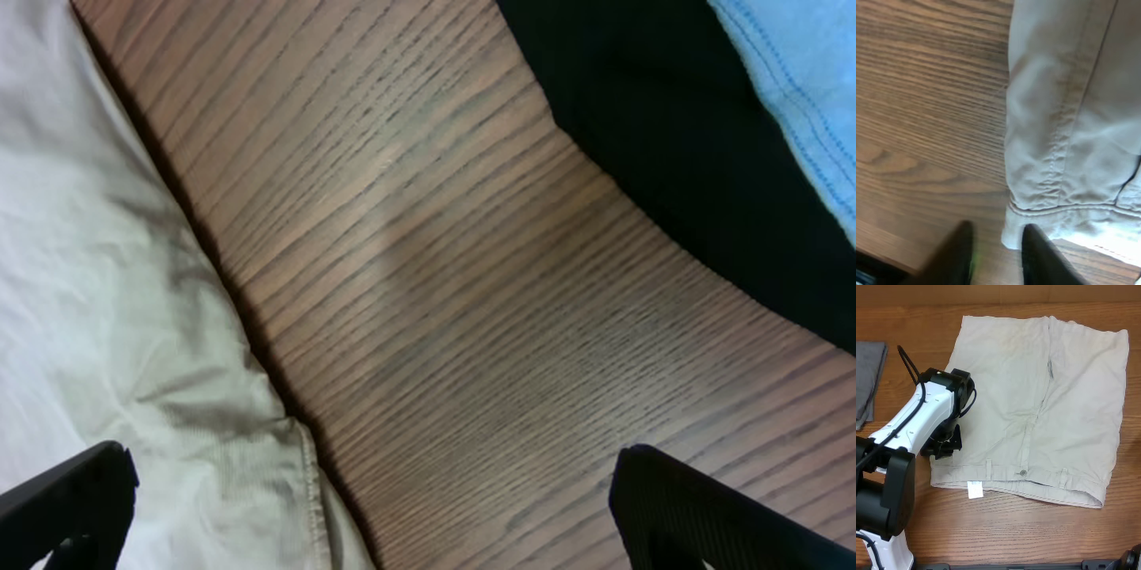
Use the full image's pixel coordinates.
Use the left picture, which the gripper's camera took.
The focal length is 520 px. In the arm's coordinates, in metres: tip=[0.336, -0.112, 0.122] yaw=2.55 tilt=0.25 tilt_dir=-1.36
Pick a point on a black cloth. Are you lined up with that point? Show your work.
Black cloth: pixel (695, 158)
Where the gripper would land: (431, 289)
Offset right in the picture: about 0.092 m
Offset up in the picture: about 0.056 m
Picture right, in the arm's axes = (cos(yaw), sin(yaw)) = (cos(2.55), sin(2.55)) = (-0.830, 0.558)
Picture up, in the arm's axes = (-sin(yaw), cos(yaw)) = (-0.558, -0.830)
Move = offset right * picture right + offset up * picture up = 0.092 * (-0.830, 0.558) + 0.056 * (-0.558, -0.830) = (-0.108, 0.005) m
New position = tip + move = (0.336, -0.112) + (-0.108, 0.005) = (0.228, -0.107) m
Length of the move = sqrt((-0.108)^2 + 0.005^2) = 0.108 m
Lined up (within 0.02 m)? 0.108 >= 0.02, so no
